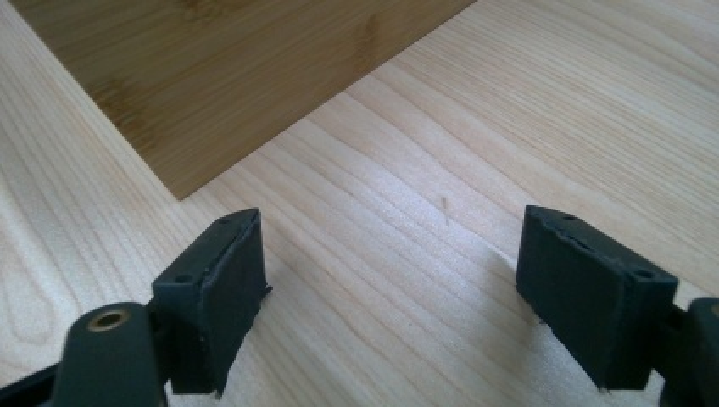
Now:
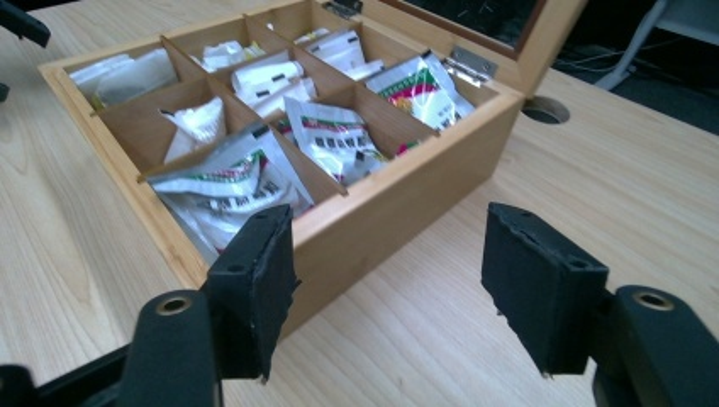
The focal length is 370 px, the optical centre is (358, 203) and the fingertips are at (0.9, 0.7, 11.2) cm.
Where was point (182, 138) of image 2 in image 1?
out of view
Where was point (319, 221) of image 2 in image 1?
out of view
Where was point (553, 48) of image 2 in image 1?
out of view
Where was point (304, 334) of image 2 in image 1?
[280, 144]
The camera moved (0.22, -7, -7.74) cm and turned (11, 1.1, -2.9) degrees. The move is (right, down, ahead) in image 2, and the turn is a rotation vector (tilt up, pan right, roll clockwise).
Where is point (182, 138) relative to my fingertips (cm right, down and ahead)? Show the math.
Match in image 1: out of view, so can't triangulate
Depth by eye ≈ 24.4 cm
Right of the camera = (x − centre x) × depth / focal length = (182 − 358) × 24.4 / 370 = -11.6 cm
Down from the camera = (y − centre y) × depth / focal length = (138 − 203) × 24.4 / 370 = -4.3 cm
Offset = (right, down, depth) − fingertips = (-11.6, -4.3, 24.4) − (0.9, 0.7, 11.2) = (-12.5, -5.0, 13.2) cm
Between the fingers? no
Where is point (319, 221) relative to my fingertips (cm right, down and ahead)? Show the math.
Match in image 1: out of view, so can't triangulate
Depth by eye ≈ 16.5 cm
Right of the camera = (x − centre x) × depth / focal length = (319 − 358) × 16.5 / 370 = -1.7 cm
Down from the camera = (y − centre y) × depth / focal length = (221 − 203) × 16.5 / 370 = 0.8 cm
Offset = (right, down, depth) − fingertips = (-1.7, 0.8, 16.5) − (0.9, 0.7, 11.2) = (-2.6, 0.1, 5.3) cm
Between the fingers? no
